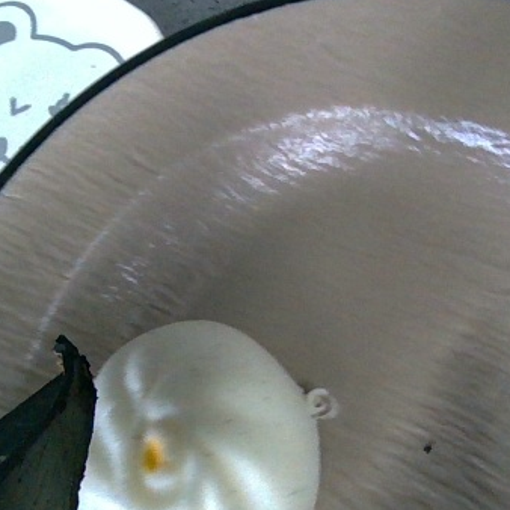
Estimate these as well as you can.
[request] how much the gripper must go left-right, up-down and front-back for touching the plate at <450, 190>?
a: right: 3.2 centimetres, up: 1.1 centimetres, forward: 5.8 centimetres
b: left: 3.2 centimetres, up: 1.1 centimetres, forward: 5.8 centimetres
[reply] a
